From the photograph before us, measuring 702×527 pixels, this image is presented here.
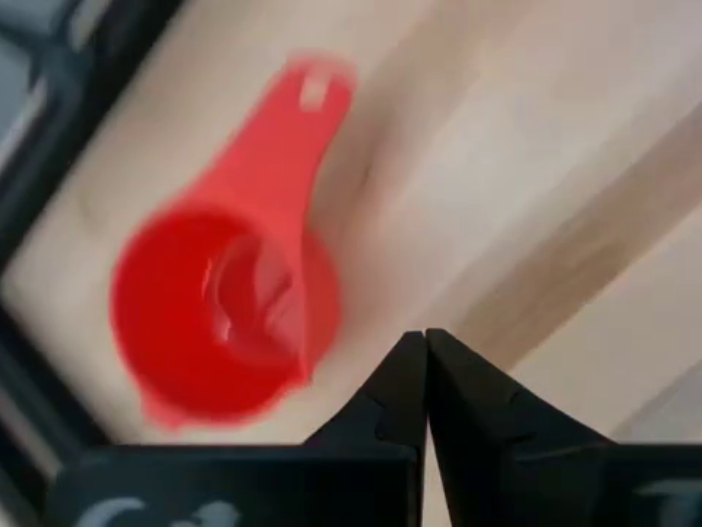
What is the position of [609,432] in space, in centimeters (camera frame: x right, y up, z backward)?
(10.3, -6.8, -18.2)

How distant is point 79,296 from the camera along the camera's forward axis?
0.27 meters

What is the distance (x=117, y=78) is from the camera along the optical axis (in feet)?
0.77

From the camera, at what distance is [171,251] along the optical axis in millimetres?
195

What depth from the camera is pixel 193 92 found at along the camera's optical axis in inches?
9.04

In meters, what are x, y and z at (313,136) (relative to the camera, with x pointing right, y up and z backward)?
(-0.013, 0.044, -0.168)

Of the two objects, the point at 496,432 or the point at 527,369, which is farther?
the point at 527,369

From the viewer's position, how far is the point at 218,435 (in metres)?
0.24

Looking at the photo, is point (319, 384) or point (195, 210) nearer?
point (195, 210)

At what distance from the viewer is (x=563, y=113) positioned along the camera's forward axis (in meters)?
0.18

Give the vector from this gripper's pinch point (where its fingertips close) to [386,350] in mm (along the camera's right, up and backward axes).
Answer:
(0, -19, -102)

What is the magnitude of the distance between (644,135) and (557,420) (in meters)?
0.15

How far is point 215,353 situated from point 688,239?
19.3 centimetres

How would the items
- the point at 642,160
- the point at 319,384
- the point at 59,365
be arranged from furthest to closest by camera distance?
the point at 59,365 > the point at 319,384 > the point at 642,160

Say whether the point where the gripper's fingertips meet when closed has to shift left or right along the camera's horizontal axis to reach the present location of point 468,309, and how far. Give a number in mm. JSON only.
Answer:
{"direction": "right", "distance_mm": 33}

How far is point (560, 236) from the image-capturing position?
0.18 m

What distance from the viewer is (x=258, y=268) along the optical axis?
8.51 inches

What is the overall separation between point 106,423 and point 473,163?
23.8 centimetres

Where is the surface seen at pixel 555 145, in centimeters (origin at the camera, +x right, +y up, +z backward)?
(7.9, 4.6, -17.9)

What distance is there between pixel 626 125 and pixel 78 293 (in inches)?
10.95

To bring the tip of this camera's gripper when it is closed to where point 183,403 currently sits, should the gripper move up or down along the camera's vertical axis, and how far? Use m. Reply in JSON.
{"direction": "down", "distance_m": 0.035}

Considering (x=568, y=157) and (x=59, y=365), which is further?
(x=59, y=365)

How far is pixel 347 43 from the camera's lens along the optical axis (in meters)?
0.20

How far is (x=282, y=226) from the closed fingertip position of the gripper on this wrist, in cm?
7.8

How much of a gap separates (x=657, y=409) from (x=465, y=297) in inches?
3.35

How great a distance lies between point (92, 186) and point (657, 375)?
0.28m

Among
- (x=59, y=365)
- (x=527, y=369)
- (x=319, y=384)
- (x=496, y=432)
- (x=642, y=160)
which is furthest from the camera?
(x=59, y=365)
